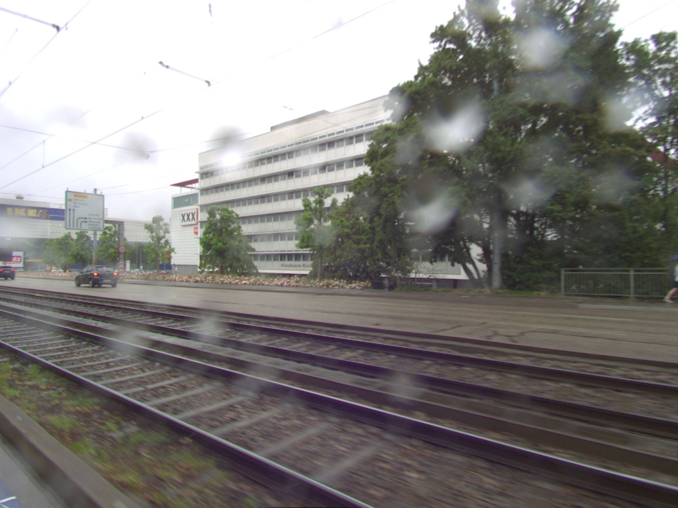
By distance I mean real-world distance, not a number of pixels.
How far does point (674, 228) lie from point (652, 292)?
4721 millimetres

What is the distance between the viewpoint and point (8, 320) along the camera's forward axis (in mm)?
11919

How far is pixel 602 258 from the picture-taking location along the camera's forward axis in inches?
738

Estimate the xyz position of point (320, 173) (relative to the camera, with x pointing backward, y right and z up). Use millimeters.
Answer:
(-66765, -2932, 12350)

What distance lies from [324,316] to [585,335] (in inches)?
242

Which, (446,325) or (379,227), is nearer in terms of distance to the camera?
(446,325)

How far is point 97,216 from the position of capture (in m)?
39.3

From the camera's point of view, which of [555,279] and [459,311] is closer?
[459,311]

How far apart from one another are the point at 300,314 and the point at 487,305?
26.3 feet

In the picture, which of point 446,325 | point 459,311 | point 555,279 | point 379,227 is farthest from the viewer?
point 379,227

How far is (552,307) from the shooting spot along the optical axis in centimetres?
1565

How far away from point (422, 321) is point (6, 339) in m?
9.60

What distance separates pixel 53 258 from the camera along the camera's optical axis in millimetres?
66257

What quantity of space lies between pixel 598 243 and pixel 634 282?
6.71 feet

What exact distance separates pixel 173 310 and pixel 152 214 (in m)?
31.3

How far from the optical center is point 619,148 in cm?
1767

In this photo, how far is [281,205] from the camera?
238 feet

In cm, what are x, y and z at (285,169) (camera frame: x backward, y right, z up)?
(-7026, -906, 1369)

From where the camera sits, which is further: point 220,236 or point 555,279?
point 220,236

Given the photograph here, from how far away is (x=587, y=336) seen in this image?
870 cm

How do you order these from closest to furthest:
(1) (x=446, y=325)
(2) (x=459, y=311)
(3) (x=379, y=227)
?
(1) (x=446, y=325) → (2) (x=459, y=311) → (3) (x=379, y=227)

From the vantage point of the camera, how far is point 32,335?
9673 millimetres

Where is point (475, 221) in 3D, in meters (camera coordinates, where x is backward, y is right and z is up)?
(-21.71, 6.76, 1.60)
